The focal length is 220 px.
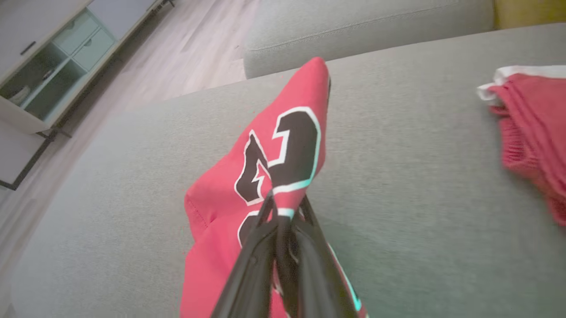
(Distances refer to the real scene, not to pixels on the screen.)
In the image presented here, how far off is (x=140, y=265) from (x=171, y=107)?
0.331m

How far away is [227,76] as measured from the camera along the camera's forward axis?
119.9 centimetres

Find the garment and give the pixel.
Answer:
[270, 168]

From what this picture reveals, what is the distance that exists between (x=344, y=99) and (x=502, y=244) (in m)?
0.218

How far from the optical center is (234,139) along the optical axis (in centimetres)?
31.8

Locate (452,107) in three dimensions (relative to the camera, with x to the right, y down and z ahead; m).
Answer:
(0.179, -0.074, 0.226)

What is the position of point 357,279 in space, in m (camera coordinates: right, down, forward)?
(0.063, 0.087, 0.182)

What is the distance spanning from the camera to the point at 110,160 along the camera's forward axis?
0.436 meters

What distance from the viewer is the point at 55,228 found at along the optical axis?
404 millimetres

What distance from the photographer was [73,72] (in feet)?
5.384

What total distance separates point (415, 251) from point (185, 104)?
0.464 meters

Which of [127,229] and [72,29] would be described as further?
[72,29]

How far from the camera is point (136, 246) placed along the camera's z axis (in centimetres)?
29.0

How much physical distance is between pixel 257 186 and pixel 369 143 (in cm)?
16.0

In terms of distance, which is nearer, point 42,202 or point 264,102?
point 264,102

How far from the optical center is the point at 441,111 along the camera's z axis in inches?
8.95

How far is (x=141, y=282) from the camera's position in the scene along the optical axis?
26.3 centimetres
